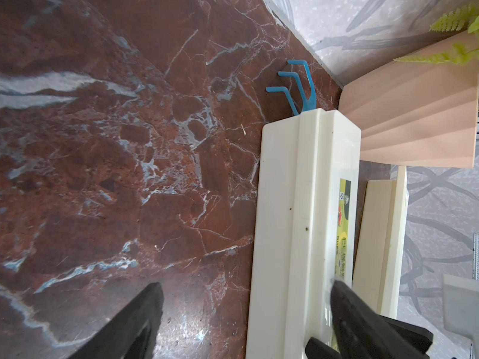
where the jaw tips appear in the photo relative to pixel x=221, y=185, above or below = below
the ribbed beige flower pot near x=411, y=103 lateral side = right
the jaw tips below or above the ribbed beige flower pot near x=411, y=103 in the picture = below
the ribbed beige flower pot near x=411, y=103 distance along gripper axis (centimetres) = 25
